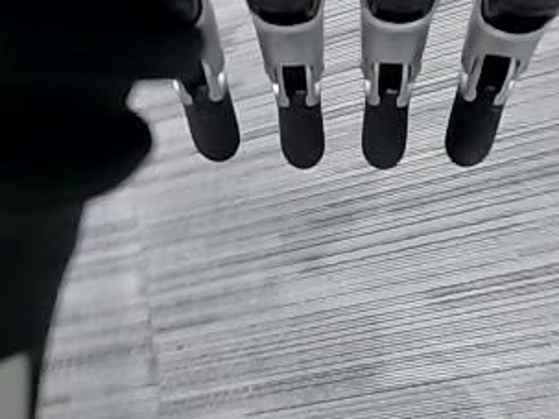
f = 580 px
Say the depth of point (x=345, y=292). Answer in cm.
Its depth is about 60.8 centimeters.
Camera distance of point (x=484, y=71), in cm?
It's 15.2 centimeters away.
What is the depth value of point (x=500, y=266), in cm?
Looks like 57.4 centimeters.
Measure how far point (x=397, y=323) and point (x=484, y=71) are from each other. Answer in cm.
Just about 46.6 centimeters.
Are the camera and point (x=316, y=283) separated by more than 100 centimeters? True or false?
false
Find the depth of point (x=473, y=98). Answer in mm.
Depth: 162 millimeters.
